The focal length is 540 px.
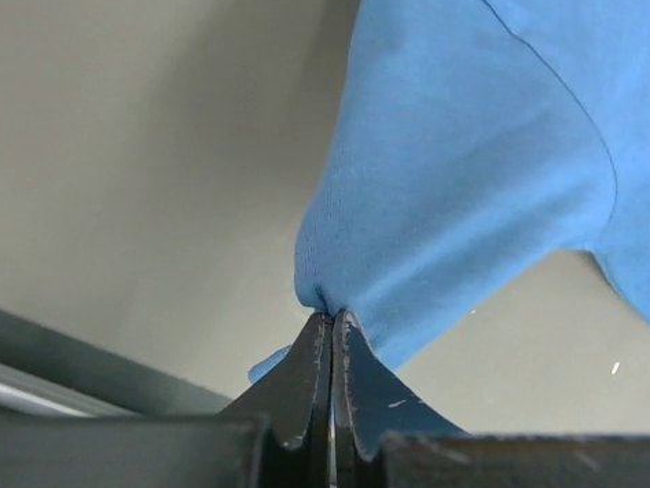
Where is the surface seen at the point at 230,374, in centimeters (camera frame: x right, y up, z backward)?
(-5.5, -7.6, -31.3)

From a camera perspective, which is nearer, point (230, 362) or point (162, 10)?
point (162, 10)

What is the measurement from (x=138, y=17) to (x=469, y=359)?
0.272 meters

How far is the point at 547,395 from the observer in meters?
0.358

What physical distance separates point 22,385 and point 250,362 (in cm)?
12.4

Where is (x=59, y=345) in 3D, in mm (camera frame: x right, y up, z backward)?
(-145, -55, -291)

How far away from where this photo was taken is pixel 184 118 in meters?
0.280

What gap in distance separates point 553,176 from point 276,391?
25.5 centimetres

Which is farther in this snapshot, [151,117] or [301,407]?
[151,117]

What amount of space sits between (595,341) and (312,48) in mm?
263

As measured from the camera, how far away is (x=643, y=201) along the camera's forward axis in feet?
1.089

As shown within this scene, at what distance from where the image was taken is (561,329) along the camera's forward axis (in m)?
0.350

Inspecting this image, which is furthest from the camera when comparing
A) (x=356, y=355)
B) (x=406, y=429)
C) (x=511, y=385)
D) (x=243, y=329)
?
(x=511, y=385)

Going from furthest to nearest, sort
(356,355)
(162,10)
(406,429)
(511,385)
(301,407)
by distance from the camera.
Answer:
1. (511,385)
2. (162,10)
3. (356,355)
4. (301,407)
5. (406,429)

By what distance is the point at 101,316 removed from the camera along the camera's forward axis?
0.292 meters

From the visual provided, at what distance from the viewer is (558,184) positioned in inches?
11.79

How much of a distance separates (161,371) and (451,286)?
0.169m

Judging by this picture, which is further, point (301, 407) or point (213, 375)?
point (213, 375)

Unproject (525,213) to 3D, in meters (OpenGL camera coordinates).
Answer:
(0.110, 0.017, -0.293)

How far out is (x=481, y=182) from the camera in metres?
0.278

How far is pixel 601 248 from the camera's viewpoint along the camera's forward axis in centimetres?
33.4

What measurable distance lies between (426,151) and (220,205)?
0.370 ft

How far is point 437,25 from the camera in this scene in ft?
0.890
